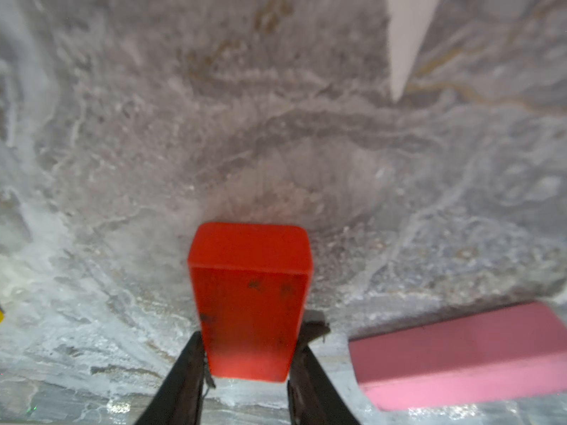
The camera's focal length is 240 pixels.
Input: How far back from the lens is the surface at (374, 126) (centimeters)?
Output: about 4.8 centimeters
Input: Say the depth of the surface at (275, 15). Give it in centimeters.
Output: about 3.7 centimeters
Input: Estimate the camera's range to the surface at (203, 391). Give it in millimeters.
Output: about 127 millimeters
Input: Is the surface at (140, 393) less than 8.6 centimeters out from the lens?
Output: no
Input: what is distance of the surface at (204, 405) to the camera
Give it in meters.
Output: about 0.141 meters
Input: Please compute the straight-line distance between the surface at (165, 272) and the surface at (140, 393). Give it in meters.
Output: about 0.115 meters
